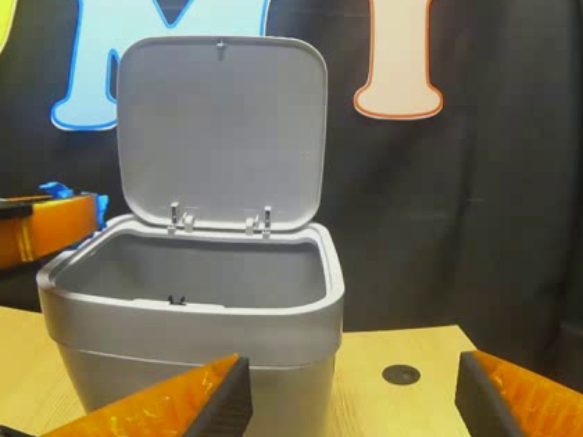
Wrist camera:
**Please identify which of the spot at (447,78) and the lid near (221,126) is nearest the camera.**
the lid near (221,126)

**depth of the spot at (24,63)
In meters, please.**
0.562 m

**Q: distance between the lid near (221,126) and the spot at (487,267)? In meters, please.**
0.565 m

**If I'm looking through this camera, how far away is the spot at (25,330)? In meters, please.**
0.567 m

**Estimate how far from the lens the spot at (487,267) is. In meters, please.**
0.724 m

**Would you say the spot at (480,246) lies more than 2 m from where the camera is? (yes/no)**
no

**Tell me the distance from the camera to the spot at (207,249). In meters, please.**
0.417 m

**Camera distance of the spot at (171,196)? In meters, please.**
0.405 m

